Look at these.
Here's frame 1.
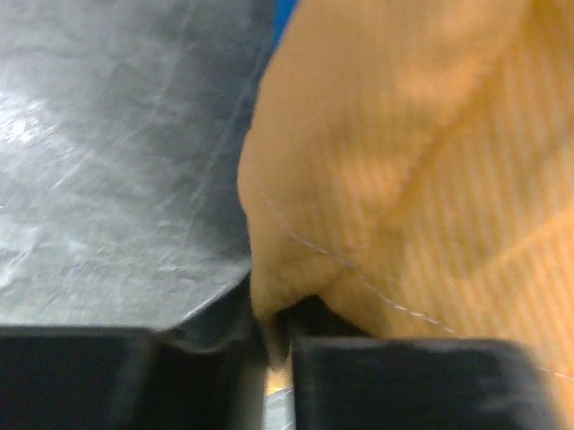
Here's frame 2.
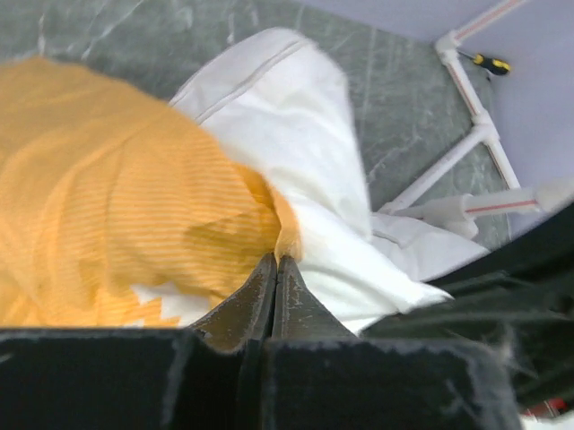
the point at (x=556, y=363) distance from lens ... 0.16 metres
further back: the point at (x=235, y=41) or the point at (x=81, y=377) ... the point at (x=235, y=41)
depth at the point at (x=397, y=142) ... 0.67 metres
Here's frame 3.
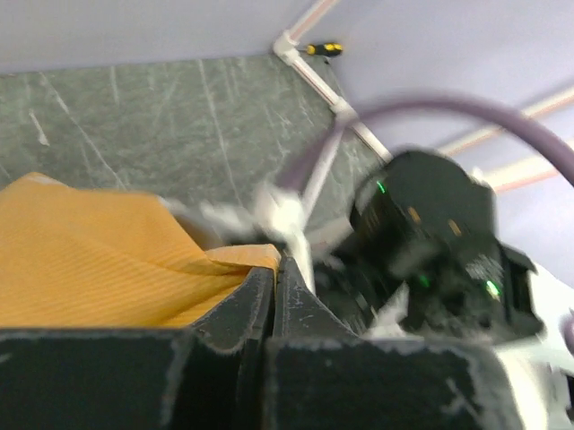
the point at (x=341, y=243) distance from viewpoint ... 0.25 metres
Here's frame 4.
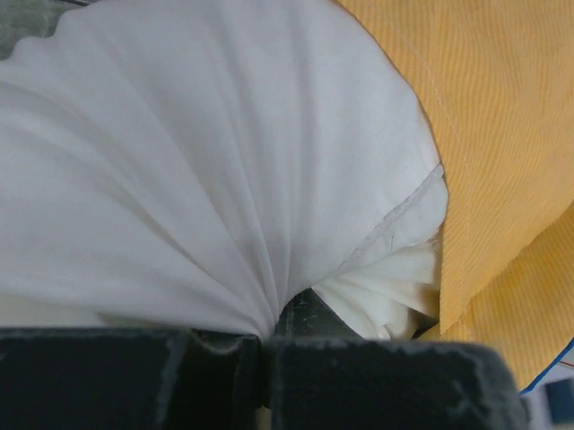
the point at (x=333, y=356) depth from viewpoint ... 0.03 metres
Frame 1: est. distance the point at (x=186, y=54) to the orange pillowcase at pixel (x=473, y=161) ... 0.08 metres
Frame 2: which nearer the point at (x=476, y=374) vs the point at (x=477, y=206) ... the point at (x=476, y=374)
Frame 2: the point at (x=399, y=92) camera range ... 0.69 metres
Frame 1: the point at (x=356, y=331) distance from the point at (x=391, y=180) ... 0.04 metres
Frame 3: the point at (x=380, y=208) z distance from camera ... 0.20 metres
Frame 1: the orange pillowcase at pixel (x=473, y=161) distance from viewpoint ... 0.09 metres
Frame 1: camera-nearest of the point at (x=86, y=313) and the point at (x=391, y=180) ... the point at (x=391, y=180)
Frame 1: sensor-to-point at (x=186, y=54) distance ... 0.11 metres
